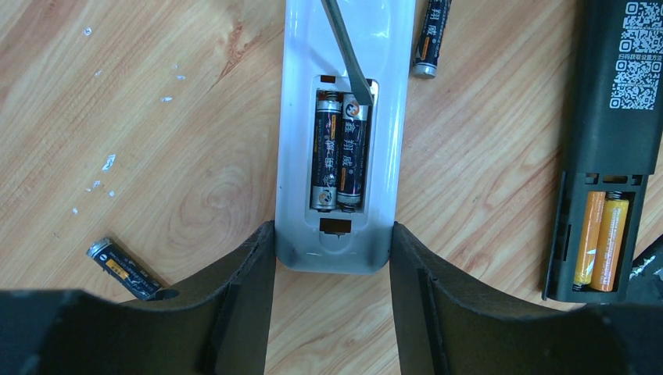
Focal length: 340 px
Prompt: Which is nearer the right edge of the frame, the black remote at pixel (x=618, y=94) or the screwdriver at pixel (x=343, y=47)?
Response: The black remote

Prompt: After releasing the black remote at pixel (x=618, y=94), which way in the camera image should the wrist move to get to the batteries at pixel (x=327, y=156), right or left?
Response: Left

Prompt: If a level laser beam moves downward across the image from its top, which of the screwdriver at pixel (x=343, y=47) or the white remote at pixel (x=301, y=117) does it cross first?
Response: The screwdriver

